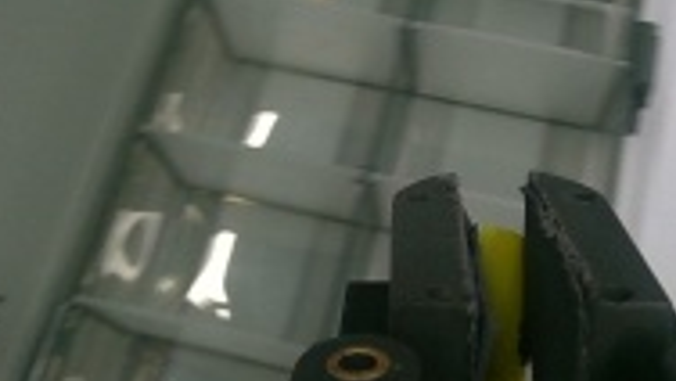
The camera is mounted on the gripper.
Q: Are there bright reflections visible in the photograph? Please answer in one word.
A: Yes
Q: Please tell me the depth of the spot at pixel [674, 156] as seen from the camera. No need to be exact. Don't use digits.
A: Twenty-four centimetres
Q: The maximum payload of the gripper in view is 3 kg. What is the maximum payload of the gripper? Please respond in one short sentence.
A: The maximum payload of the gripper is 3 kg.
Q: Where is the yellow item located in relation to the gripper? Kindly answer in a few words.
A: Between the two dark jaws.
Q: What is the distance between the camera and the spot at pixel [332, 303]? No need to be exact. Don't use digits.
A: Twenty-four centimetres
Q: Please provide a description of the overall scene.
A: Two dark gripper jaws in the lower right hold a yellow item. Beyond them is a transparent container divided into compartments, with bright reflections on its surfaces. A greyish surface is visible on the left and a paler one on the right.
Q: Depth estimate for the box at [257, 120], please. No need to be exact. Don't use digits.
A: Twenty-six centimetres
